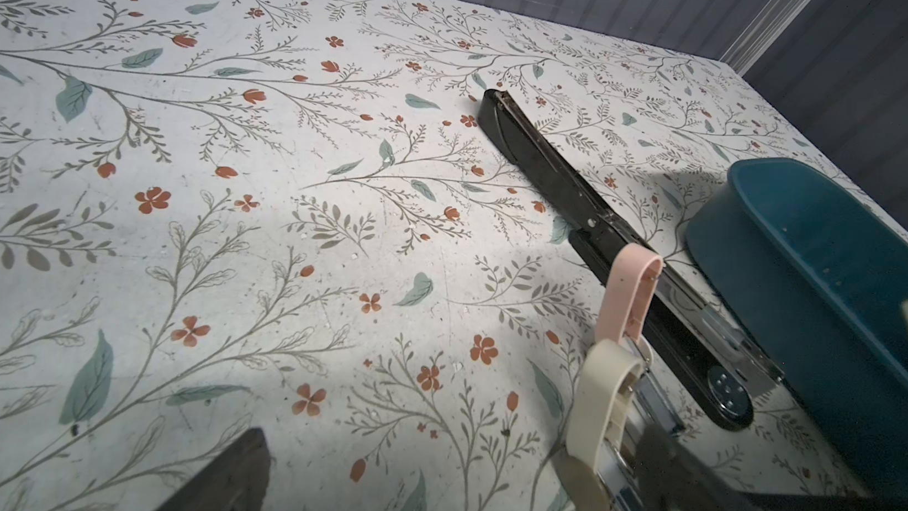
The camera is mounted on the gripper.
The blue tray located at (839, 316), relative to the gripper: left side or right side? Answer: right
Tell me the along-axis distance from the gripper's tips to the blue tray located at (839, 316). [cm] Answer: 11.6
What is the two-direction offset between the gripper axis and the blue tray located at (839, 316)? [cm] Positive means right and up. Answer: (23.6, -5.4)
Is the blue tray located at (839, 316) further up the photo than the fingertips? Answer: yes
